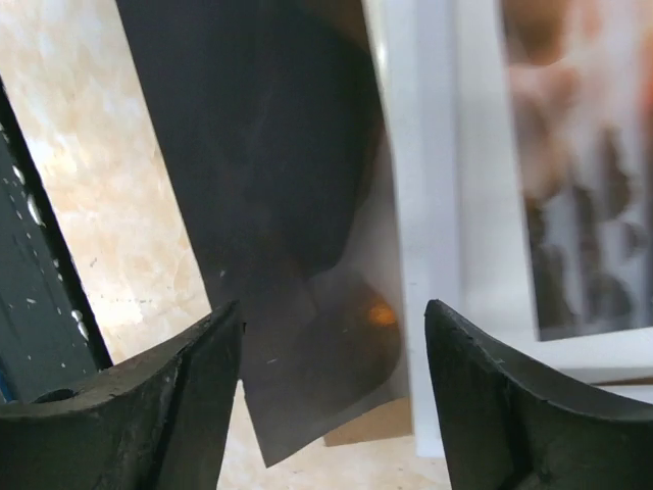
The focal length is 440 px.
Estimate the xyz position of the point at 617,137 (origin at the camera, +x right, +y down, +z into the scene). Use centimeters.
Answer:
(11.9, -4.4, 17.3)

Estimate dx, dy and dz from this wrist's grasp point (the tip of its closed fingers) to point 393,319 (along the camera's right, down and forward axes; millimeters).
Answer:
(30, 14, 64)

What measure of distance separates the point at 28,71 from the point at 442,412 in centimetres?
23.1

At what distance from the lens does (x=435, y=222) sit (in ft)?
0.631

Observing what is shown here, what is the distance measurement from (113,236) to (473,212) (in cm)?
17.5

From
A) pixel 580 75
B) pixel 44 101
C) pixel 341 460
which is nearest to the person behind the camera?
pixel 580 75

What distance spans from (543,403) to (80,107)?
8.87 inches

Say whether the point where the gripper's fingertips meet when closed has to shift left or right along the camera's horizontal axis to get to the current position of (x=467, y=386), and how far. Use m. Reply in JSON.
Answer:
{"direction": "right", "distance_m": 0.029}

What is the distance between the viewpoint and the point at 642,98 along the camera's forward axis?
16.8 centimetres

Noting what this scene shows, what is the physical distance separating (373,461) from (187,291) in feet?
0.447

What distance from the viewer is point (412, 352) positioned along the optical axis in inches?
7.46

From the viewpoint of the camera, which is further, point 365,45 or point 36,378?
point 36,378

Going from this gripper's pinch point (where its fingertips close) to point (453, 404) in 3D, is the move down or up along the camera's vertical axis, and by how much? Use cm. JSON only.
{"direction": "down", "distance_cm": 1.9}

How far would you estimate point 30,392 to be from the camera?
0.259m

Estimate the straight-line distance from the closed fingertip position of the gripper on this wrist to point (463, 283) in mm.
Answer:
79

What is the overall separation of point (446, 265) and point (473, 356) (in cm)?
10.6

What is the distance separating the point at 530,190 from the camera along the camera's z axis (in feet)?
0.605

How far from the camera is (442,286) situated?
7.86 inches

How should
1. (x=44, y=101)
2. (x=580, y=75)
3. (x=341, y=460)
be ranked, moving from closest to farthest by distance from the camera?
(x=580, y=75), (x=44, y=101), (x=341, y=460)

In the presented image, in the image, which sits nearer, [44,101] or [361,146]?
[361,146]

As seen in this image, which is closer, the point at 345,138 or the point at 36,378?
the point at 345,138

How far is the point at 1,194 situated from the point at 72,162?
4.3cm

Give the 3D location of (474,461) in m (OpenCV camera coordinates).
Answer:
(0.032, 0.047, 0.094)

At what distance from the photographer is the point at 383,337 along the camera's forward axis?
0.216 meters

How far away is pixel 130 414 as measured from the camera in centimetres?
7.0

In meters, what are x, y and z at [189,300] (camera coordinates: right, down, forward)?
(-0.070, 0.029, 0.229)

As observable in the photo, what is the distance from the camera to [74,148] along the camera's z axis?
216 millimetres
